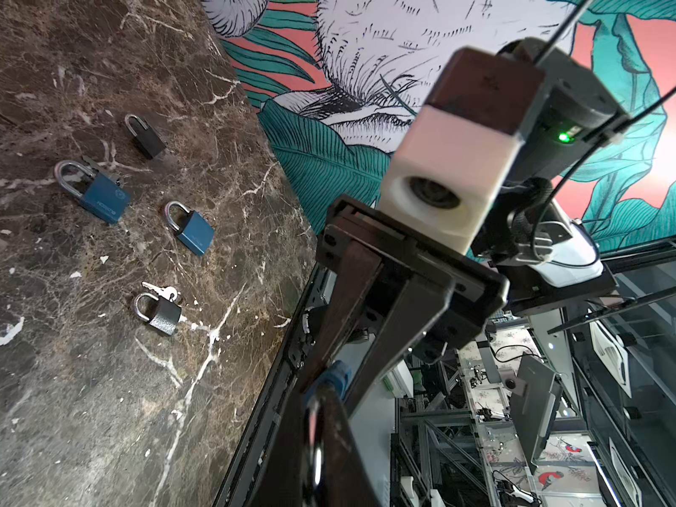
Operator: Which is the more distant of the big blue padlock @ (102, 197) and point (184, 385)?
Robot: point (184, 385)
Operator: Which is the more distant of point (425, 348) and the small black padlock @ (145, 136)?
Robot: the small black padlock @ (145, 136)
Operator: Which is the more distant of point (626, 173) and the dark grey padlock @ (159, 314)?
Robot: point (626, 173)
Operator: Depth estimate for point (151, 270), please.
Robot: about 29.7 cm
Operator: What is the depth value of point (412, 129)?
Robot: about 8.8 cm
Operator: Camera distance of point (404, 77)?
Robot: about 60.9 cm
